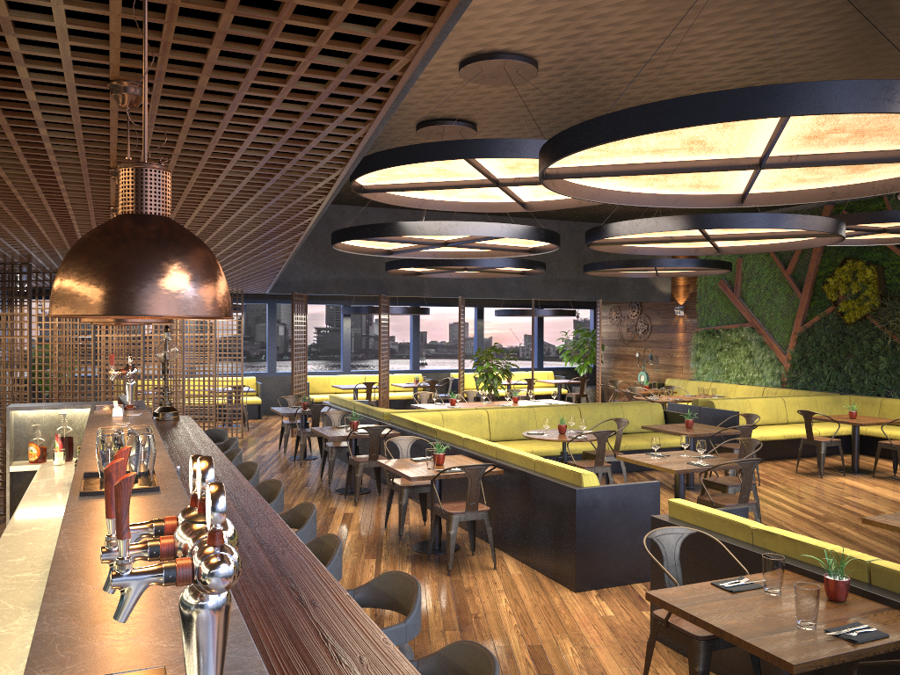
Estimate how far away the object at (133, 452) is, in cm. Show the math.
Endpoints: (132, 427), (127, 470)
Real span ≈ 17.1 cm
Apparent span = √((132 − 127)² + (470 − 427)²) = 43 px
Focal length ≈ 780 px
Depth = focal length × real span / apparent span = 780 × 17.1 / 43 = 310.2 cm
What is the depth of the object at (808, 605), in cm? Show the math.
Endpoints: (807, 582), (804, 629)
Real span ≈ 20.1 cm
Apparent span = √((807 − 804)² + (629 − 582)²) = 47 px
Depth = focal length × real span / apparent span = 780 × 20.1 / 47 = 333.6 cm
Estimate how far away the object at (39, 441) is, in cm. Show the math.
Endpoints: (32, 424), (44, 462)
Real span ≈ 31.4 cm
Apparent span = √((44 − 32)² + (462 − 424)²) = 40 px
Depth = focal length × real span / apparent span = 780 × 31.4 / 40 = 612.3 cm
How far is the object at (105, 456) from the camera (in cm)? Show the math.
Endpoints: (101, 427), (103, 487)
Real span ≈ 22.7 cm
Apparent span = √((103 − 101)² + (487 − 427)²) = 60 px
Depth = focal length × real span / apparent span = 780 × 22.7 / 60 = 295.1 cm
